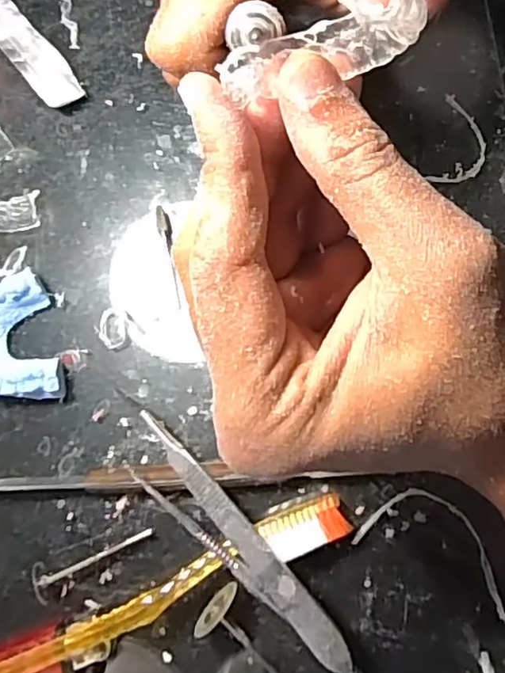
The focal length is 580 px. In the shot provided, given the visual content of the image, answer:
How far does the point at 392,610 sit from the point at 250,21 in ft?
0.752

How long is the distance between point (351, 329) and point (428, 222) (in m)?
0.033

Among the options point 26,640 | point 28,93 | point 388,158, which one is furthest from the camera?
point 28,93

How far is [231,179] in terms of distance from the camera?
0.417 ft

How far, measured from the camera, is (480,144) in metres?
0.265

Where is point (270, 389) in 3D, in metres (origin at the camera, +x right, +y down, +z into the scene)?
(0.005, 0.010, 0.139)

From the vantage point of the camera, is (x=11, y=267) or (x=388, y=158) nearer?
(x=388, y=158)

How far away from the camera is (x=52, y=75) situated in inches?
11.62

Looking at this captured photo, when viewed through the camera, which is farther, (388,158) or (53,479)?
(53,479)

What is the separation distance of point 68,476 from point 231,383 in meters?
0.165

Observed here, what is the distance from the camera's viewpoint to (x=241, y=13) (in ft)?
0.469

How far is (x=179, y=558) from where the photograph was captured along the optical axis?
10.72 inches

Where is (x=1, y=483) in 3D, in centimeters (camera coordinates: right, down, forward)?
(-10.3, 5.6, 28.1)

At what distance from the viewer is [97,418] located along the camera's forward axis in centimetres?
28.3

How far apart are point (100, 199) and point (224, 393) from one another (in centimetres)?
18.6

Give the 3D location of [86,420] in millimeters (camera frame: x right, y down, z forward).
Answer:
(-71, 32, 284)

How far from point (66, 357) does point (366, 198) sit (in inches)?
7.74

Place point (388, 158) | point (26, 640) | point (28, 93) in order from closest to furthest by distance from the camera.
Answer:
point (388, 158) < point (26, 640) < point (28, 93)

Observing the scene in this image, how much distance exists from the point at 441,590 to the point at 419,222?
0.185 m

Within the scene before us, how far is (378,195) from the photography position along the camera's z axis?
0.415ft

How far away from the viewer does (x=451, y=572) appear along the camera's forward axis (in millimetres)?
254

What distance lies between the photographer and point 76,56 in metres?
0.301

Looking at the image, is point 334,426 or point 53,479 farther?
point 53,479
